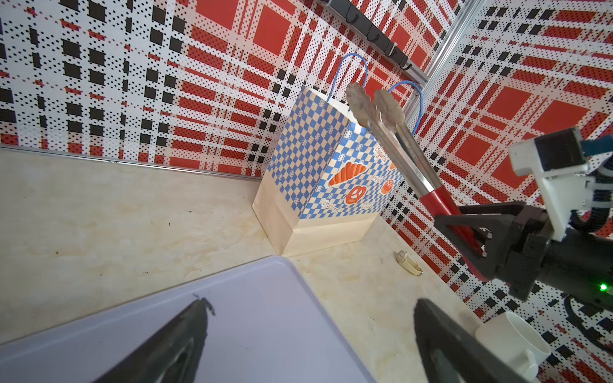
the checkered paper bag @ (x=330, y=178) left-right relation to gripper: right
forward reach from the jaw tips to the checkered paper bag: 265 mm
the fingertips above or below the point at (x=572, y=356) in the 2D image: above
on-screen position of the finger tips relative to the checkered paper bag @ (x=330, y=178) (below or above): below
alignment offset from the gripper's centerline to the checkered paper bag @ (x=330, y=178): right by 37 mm, down by 58 mm
